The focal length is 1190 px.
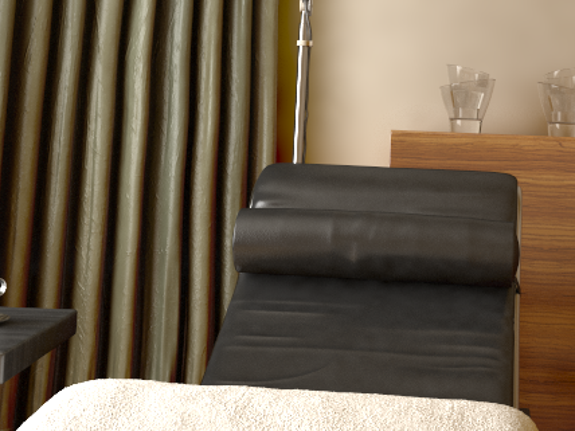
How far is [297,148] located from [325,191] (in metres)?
0.35

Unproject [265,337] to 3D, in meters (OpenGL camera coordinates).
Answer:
(-0.04, -0.23, -2.30)

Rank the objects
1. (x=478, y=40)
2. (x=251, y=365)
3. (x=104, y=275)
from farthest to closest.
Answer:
(x=478, y=40) > (x=104, y=275) > (x=251, y=365)

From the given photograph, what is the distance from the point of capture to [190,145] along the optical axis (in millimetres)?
3289

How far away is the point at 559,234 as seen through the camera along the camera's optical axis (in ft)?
9.93

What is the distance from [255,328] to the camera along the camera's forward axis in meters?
2.33

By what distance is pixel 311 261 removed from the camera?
2.37m

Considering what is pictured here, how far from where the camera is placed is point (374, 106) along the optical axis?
354cm

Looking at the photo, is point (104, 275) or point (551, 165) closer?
point (551, 165)

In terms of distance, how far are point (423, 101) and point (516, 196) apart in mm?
1066

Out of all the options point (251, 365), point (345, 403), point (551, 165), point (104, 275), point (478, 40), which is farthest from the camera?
point (478, 40)

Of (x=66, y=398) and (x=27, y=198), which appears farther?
(x=27, y=198)

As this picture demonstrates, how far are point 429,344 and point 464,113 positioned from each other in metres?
1.07

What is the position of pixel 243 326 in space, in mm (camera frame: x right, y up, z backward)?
(-82, -211, -2337)

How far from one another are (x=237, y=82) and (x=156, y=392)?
6.20 ft

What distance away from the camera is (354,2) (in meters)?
3.54

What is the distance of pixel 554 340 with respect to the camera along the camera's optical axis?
3.04 meters

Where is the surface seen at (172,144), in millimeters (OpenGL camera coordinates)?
(-306, 192, -3210)

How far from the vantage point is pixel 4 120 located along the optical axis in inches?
117

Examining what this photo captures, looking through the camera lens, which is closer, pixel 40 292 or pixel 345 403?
pixel 345 403

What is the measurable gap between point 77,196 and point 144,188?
0.60 feet

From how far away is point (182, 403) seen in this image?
4.78 feet

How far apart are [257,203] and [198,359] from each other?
83 cm
